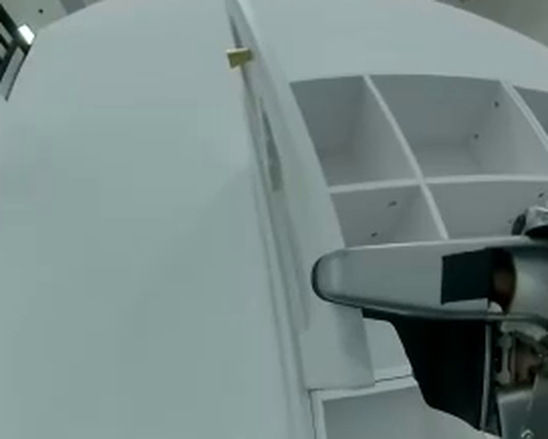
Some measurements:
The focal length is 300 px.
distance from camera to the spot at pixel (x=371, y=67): 1.163 m.
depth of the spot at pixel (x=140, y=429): 0.535 m.
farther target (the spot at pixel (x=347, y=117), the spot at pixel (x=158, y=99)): The spot at pixel (x=158, y=99).
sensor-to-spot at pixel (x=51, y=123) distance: 1.124 m.
